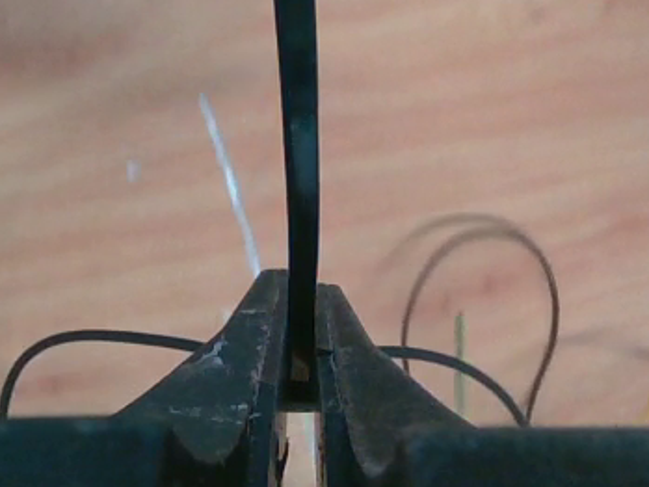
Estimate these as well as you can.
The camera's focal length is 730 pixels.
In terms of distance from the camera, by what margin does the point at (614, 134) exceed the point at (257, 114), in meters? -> Around 0.042 metres
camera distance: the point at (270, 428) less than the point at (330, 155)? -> Yep
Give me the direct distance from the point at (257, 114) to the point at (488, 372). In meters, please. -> Around 0.120 metres
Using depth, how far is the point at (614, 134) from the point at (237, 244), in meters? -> Around 0.144 metres
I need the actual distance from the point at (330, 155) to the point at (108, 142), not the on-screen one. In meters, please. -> Around 0.069 metres
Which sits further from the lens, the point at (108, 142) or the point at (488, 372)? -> The point at (488, 372)
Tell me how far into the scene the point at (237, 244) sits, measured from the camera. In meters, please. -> Around 0.225 metres
